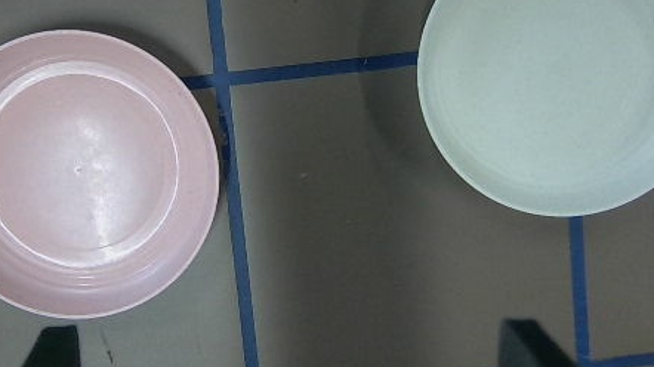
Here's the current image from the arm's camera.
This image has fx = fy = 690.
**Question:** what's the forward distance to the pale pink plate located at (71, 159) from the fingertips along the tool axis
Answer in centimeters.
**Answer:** 32.8

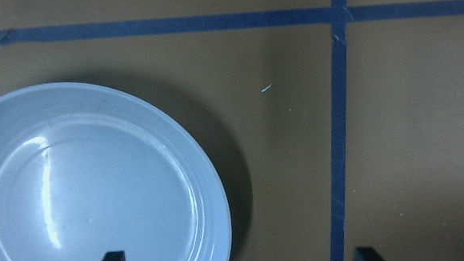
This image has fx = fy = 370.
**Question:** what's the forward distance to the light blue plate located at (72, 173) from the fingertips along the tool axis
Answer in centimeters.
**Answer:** 10.0

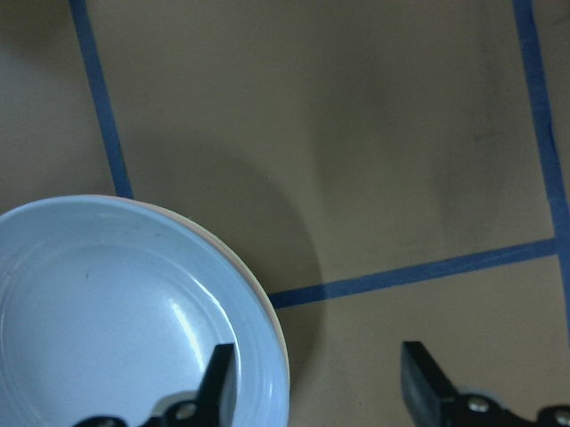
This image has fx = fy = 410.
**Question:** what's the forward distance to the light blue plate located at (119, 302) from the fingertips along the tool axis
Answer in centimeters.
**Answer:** 9.0

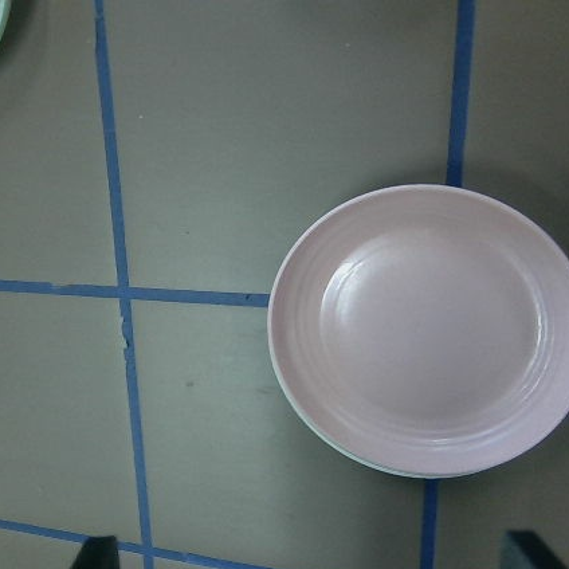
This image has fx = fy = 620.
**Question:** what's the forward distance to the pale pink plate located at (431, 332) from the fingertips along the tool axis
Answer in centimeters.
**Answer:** 26.8

